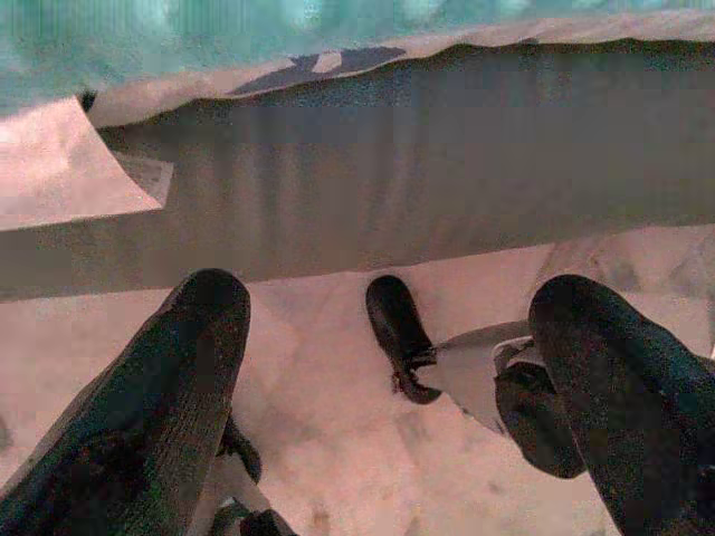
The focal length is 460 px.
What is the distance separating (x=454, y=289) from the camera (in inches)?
27.49

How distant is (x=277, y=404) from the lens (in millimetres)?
631

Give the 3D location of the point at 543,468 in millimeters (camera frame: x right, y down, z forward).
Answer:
(134, 148, 334)

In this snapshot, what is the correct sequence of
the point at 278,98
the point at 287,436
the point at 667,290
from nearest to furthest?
the point at 278,98, the point at 287,436, the point at 667,290

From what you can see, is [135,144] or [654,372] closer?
[654,372]

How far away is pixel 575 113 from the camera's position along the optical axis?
205 mm

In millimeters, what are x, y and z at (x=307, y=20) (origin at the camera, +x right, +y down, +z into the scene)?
(-11, -50, 90)

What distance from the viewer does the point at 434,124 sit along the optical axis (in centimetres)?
18.4

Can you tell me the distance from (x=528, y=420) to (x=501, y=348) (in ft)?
0.222

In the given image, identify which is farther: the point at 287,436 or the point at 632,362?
the point at 287,436

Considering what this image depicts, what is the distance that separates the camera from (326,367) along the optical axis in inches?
25.57

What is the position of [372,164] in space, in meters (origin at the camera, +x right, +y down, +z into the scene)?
(0.004, -0.043, 0.186)

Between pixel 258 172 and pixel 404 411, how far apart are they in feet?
1.926

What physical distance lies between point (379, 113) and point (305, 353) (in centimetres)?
50.4

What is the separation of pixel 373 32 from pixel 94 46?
0.184 ft

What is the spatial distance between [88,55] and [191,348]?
0.056m

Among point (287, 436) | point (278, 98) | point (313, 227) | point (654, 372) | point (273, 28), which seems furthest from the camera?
point (287, 436)

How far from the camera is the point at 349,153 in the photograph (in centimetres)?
18.1

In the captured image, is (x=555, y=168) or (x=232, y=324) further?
(x=555, y=168)

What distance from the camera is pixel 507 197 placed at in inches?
8.63

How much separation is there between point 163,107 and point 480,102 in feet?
0.402

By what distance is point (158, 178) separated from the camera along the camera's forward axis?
15.6cm

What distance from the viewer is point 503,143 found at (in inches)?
7.82
